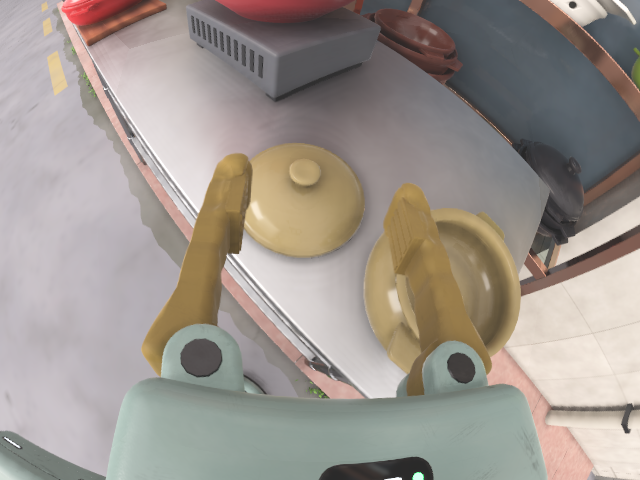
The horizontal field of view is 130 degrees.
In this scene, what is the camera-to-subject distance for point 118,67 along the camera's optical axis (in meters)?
0.364

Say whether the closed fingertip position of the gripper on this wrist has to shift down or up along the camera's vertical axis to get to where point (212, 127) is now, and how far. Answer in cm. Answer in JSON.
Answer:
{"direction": "up", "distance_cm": 12.7}

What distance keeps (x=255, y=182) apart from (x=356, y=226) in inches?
4.60

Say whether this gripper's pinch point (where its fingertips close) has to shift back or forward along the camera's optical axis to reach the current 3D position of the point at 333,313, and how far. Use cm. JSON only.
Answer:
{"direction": "forward", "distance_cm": 13.9}

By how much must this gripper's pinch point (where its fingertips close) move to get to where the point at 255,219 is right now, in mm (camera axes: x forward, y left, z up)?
(142, 65, -1)

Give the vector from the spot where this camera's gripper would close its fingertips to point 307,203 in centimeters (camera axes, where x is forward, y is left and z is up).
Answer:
(14.1, 1.3, 1.4)

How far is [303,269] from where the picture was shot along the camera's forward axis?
285 millimetres

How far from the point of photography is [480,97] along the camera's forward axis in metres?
0.726

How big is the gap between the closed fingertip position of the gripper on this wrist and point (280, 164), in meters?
0.170

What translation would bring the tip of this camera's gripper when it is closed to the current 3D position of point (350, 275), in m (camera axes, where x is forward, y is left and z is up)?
(0.157, -0.030, -0.059)

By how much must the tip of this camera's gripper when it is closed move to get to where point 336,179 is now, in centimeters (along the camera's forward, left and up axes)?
(16.0, -1.6, 4.2)

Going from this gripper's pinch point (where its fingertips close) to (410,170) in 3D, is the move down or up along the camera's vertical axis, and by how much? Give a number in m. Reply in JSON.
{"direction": "up", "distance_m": 0.072}

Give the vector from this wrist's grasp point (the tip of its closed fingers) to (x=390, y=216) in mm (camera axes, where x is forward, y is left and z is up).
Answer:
(2, -33, -10)

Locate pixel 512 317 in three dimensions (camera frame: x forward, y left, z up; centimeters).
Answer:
(23.0, -19.3, -7.8)

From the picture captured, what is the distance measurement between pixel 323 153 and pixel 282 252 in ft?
0.407

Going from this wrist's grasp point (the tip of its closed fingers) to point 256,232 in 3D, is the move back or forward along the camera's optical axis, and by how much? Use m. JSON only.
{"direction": "forward", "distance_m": 0.145}

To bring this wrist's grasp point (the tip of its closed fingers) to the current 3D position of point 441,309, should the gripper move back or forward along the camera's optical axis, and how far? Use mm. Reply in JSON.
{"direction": "back", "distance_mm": 51}

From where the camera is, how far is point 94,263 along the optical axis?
3.403ft

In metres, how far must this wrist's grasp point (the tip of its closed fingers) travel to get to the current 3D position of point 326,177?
0.162

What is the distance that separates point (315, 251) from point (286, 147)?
126 millimetres
